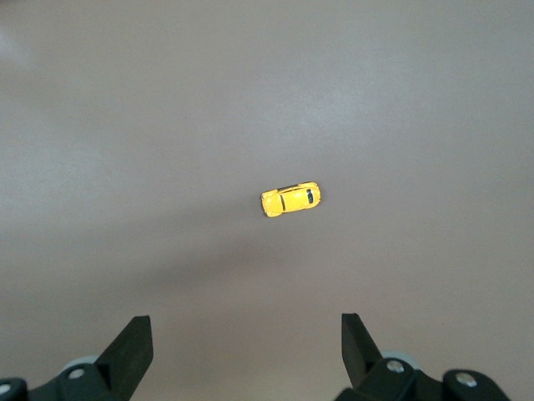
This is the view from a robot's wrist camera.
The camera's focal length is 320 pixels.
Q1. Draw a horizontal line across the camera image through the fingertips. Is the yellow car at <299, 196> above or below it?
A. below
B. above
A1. B

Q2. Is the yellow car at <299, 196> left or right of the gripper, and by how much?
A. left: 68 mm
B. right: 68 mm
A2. B

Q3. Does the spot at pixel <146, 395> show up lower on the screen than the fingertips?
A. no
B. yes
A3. B

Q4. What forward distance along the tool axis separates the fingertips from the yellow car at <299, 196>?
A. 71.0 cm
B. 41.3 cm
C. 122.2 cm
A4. B

